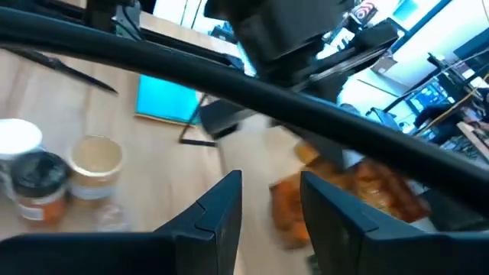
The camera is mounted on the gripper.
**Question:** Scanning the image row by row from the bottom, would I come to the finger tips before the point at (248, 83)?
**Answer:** yes

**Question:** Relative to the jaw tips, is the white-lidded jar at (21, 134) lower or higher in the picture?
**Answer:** higher

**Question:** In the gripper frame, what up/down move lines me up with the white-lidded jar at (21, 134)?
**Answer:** down 3.1 centimetres

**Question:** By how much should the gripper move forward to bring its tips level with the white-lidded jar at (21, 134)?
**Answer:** 14.6 centimetres

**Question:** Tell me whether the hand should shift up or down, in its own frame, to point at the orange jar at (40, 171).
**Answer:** down

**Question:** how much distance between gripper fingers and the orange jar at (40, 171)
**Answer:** 26.3 centimetres

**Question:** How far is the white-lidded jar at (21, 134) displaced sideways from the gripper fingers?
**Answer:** left 25.1 centimetres

